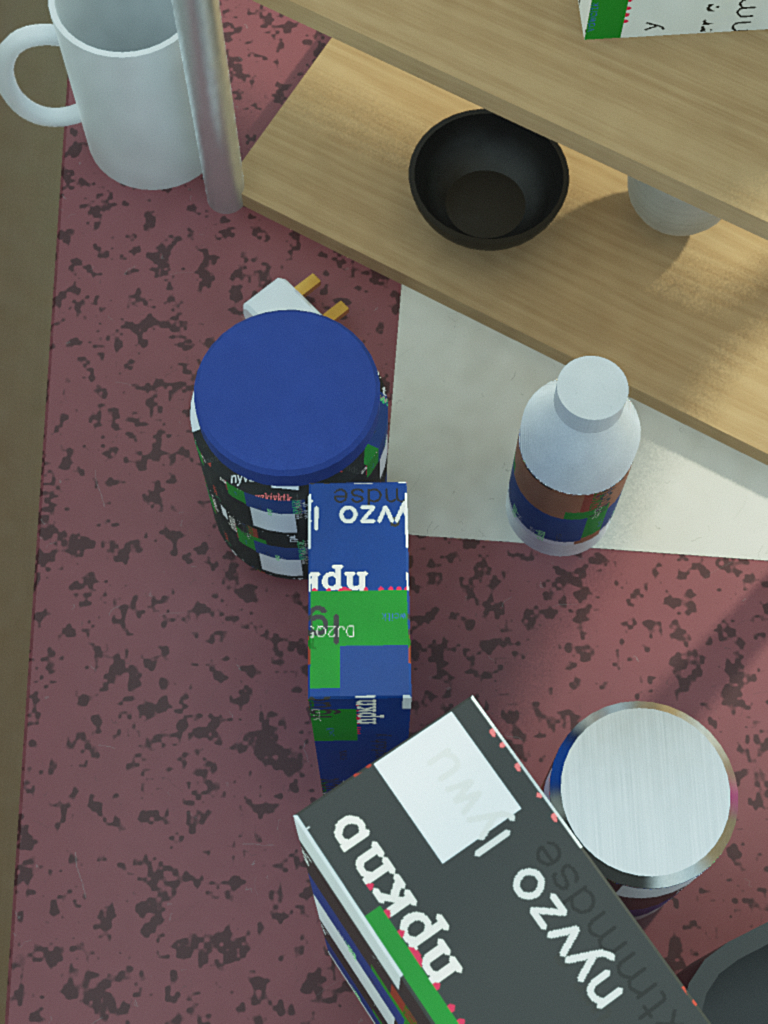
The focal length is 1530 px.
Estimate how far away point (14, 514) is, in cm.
129.3
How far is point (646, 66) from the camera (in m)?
0.638
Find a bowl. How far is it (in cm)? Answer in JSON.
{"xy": [487, 180], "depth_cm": 81.7}
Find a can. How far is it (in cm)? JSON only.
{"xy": [645, 798], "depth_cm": 59.7}
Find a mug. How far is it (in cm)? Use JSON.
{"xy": [116, 87], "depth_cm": 75.2}
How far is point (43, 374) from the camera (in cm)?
142.3
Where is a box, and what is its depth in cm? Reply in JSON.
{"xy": [358, 624], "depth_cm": 55.4}
